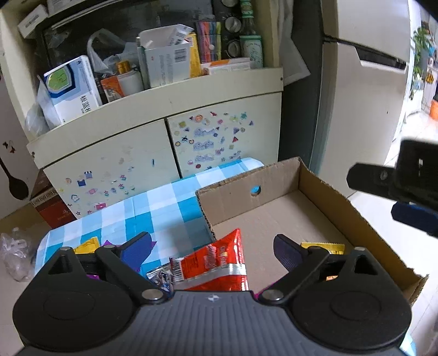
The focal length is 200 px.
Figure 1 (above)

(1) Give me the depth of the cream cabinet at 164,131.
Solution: ~14.1 in
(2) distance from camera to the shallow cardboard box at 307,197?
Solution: ~13.2 in
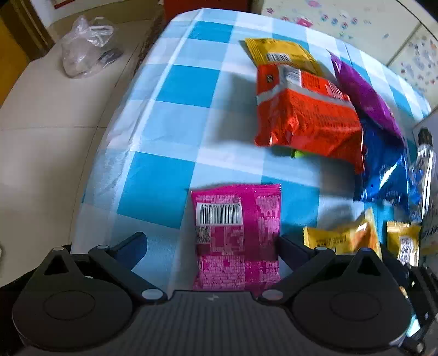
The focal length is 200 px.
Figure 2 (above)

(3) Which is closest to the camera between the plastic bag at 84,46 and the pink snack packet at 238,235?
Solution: The pink snack packet
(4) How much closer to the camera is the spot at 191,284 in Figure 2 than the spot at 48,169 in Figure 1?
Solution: 5.9 in
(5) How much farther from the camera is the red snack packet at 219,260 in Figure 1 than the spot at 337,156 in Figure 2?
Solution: 1.5 in
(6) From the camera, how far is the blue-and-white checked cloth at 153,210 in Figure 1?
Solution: ~14.7 in
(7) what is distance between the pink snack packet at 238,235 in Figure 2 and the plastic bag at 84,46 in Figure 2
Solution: ~26.5 in
